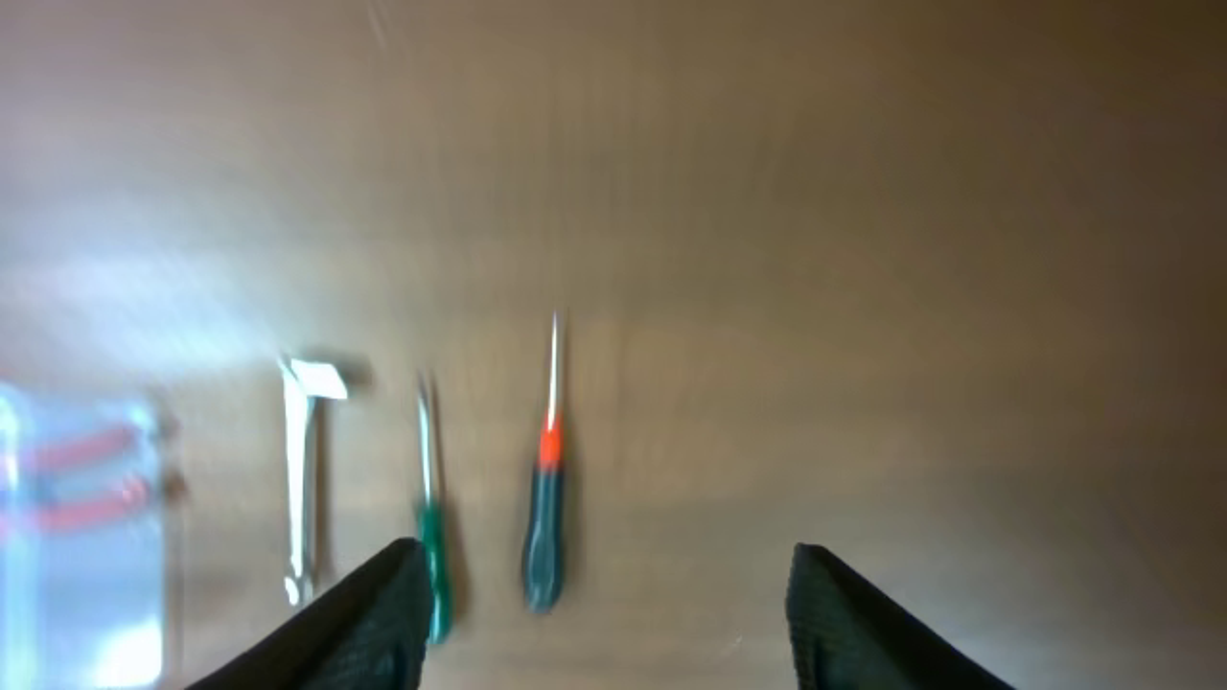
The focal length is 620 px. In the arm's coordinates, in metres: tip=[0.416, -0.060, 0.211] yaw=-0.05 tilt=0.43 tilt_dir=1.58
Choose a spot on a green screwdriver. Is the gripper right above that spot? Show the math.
Green screwdriver: at (432, 506)
Going straight down, the gripper lands at: (621, 411)
Gap right in the image ≈ -0.099 m
Gap up in the image ≈ -0.051 m
Image right, in the arm's axes = (cos(yaw), sin(yaw)) = (cos(-0.05), sin(-0.05)) = (0.999, -0.050)
Image up, in the arm's axes = (-sin(yaw), cos(yaw)) = (0.050, 0.999)
Move = gap right × image right + gap up × image up = -0.099 × (0.999, -0.050) + (-0.051) × (0.050, 0.999) = (-0.101, -0.046) m
Goal = tip + move = (0.416, -0.060) + (-0.101, -0.046) = (0.315, -0.106) m
Distance to move = √((-0.101)² + (-0.046)²) = 0.111 m
Lined up (within 0.02 m)? 0.111 ≥ 0.02, so no
